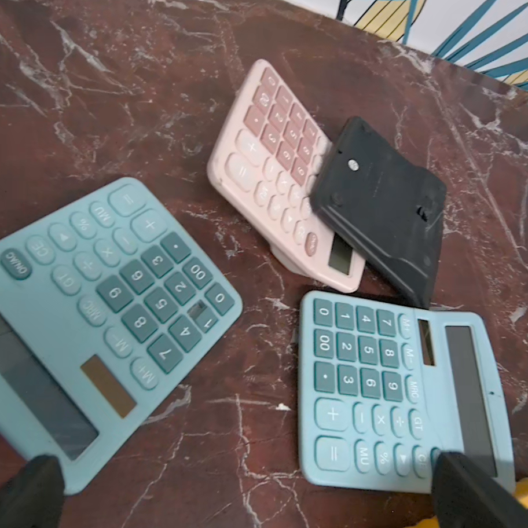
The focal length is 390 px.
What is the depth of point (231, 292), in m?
0.27
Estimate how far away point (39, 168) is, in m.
0.26
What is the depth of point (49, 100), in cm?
28.2
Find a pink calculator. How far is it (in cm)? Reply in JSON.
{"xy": [272, 147], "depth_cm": 27.7}
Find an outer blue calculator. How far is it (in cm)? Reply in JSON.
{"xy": [68, 321], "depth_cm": 20.7}
